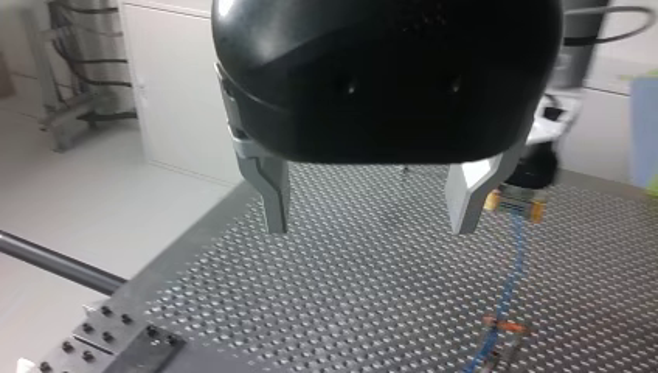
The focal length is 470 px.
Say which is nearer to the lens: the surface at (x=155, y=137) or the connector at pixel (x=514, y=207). Checking the surface at (x=155, y=137) against the connector at pixel (x=514, y=207), the one with less depth is the connector at pixel (x=514, y=207).
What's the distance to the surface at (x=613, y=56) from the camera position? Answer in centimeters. The estimated depth of the surface at (x=613, y=56) from the camera is 125.5 centimeters.
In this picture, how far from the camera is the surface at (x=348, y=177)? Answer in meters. In camera coordinates, the surface at (x=348, y=177) has a depth of 0.879 meters.
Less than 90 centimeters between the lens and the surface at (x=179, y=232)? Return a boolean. false
